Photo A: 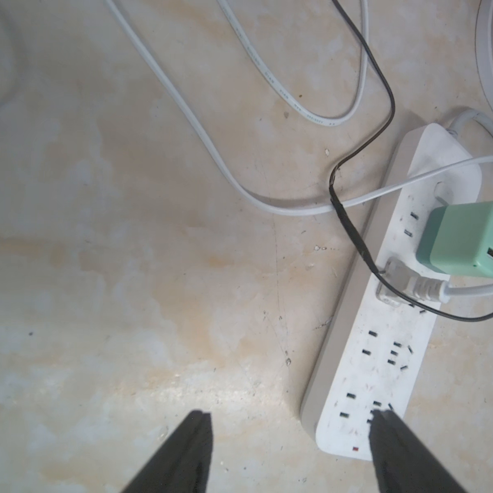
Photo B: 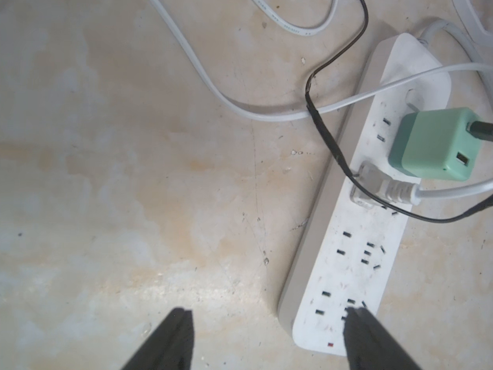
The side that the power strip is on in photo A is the right.
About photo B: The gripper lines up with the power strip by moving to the right.
